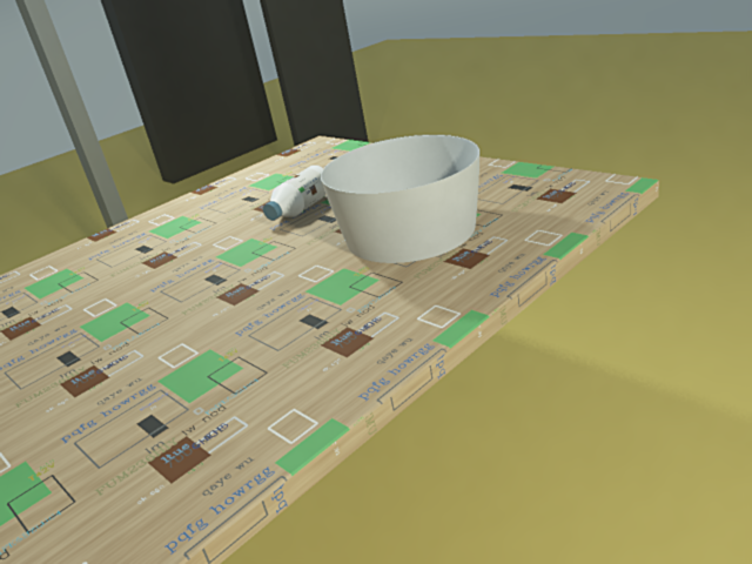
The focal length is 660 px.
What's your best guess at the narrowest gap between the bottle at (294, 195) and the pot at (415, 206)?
Approx. 107 mm
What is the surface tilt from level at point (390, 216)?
Approx. 82 degrees
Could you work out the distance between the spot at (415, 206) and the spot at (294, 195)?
Approx. 300 mm
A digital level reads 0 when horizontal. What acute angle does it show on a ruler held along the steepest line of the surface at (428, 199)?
Approx. 83 degrees
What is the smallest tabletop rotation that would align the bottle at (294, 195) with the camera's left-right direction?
Approx. 58 degrees
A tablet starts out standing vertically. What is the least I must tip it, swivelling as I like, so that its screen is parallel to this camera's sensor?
Approx. 28 degrees
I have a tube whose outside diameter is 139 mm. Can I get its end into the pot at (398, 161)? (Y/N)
Y
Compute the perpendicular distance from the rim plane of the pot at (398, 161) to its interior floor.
Approx. 107 mm
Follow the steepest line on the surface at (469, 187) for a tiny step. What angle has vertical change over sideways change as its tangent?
Approx. 82 degrees
